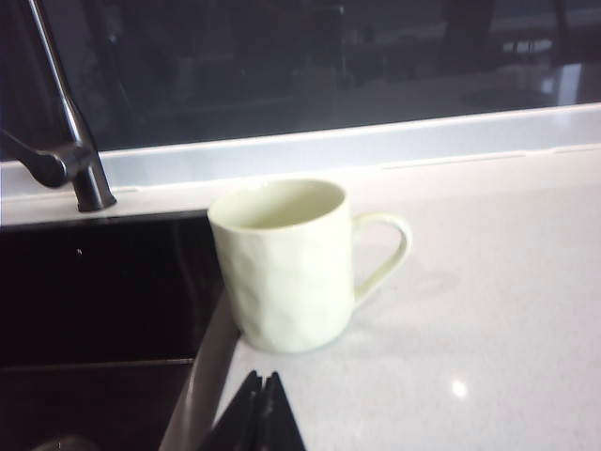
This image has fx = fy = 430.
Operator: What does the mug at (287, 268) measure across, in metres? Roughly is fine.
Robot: 0.12m
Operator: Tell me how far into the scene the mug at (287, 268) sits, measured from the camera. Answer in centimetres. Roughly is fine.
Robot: 24cm
